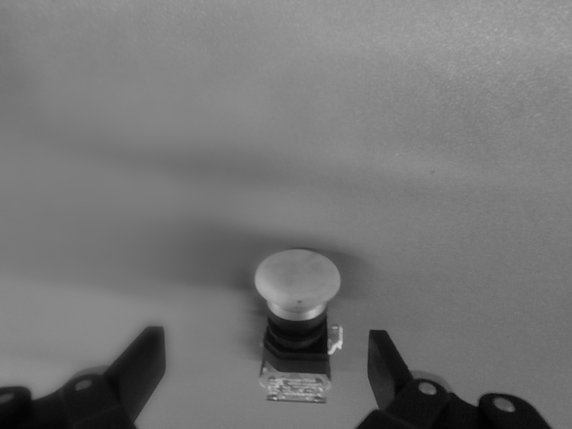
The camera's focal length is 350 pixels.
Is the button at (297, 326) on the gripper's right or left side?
right
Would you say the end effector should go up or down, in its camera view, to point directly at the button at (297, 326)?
up
